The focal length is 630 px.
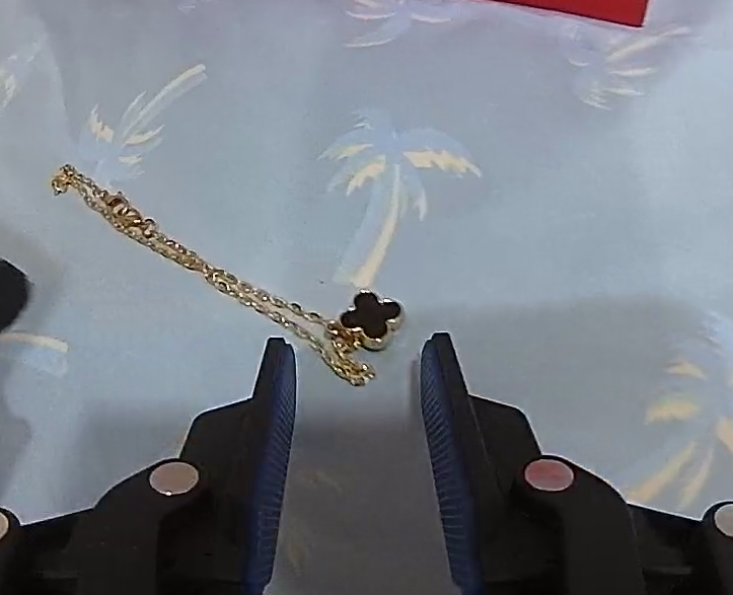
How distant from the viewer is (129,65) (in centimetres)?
20.4

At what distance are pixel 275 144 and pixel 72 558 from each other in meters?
0.130

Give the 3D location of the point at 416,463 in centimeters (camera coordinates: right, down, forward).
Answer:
(1.0, 3.5, 12.7)

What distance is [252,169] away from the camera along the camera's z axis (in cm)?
17.1

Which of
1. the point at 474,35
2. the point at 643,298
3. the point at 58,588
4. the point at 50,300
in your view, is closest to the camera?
the point at 58,588

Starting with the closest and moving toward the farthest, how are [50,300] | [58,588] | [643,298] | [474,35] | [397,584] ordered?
[58,588]
[397,584]
[643,298]
[50,300]
[474,35]

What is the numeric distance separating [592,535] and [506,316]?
2.90 inches

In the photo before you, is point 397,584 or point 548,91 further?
point 548,91

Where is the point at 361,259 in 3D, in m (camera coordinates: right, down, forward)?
(-0.001, -0.009, 0.152)

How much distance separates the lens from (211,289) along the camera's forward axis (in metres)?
0.153

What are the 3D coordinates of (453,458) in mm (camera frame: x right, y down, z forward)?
(13, 24, 91)

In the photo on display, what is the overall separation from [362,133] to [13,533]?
0.138 metres

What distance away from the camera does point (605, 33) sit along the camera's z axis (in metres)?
0.181

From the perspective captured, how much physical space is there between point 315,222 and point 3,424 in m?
0.098

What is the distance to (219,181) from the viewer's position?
0.170m

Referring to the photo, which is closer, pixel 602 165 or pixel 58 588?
pixel 58 588

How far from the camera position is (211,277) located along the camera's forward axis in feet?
0.507

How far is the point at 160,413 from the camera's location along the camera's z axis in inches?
5.44

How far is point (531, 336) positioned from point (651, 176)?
57 mm

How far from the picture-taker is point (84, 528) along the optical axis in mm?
70

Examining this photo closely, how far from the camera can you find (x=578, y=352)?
0.437 feet
